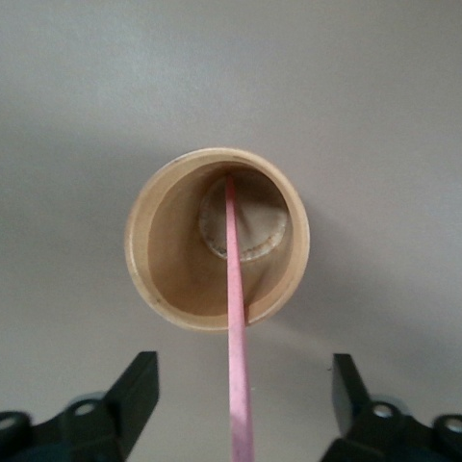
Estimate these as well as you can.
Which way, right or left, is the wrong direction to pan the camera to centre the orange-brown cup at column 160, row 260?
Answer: right
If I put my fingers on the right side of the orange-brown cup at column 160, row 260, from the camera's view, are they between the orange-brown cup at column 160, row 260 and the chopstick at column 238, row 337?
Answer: yes
